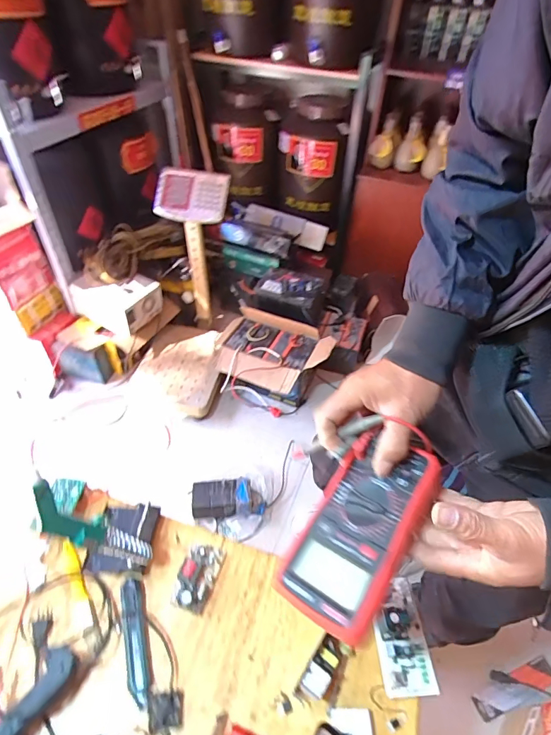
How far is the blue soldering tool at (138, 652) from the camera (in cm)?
58.1
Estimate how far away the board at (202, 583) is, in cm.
64.0
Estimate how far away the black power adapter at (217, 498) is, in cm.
127.2
